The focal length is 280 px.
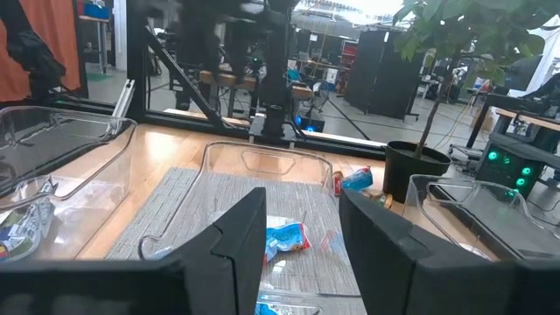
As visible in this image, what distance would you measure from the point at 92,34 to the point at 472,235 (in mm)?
4885

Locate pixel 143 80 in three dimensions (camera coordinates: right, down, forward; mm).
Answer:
(-340, -193, 707)

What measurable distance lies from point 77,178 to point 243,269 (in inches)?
18.95

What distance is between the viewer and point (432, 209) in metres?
0.551

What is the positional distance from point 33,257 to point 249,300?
31.5 centimetres

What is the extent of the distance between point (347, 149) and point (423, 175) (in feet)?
0.893

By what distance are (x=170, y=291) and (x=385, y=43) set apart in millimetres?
4726

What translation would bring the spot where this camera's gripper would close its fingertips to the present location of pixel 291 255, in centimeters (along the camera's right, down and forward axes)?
(0.6, 10.3, 24.0)

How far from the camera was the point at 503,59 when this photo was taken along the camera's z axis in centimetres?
40.8

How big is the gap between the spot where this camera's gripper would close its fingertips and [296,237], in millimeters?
260

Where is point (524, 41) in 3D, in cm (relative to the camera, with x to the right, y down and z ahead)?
(34.1, -15.9, 38.8)

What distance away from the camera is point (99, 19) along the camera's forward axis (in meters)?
3.883

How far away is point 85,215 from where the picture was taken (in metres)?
0.349

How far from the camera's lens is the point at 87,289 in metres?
0.033

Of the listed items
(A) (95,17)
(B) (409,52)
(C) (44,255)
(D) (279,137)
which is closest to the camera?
(C) (44,255)

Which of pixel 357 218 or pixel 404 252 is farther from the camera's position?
pixel 357 218

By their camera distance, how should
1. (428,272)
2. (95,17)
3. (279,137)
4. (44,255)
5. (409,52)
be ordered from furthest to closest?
(95,17)
(279,137)
(409,52)
(44,255)
(428,272)

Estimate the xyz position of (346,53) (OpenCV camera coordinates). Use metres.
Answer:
(0.984, -1.479, 4.050)

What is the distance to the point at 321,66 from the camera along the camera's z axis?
4051 mm

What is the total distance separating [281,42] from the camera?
61.8 cm

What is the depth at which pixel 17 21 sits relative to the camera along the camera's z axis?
63.3 centimetres

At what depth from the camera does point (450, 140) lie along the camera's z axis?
13.755 feet

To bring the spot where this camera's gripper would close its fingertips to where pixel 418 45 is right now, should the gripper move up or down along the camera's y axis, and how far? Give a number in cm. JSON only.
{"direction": "up", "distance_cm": 19.5}

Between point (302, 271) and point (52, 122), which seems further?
point (52, 122)

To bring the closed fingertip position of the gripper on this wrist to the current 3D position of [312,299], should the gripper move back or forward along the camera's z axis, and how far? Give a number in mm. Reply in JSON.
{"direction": "forward", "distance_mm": 178}

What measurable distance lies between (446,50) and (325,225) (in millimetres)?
321

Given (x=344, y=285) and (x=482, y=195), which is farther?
(x=482, y=195)
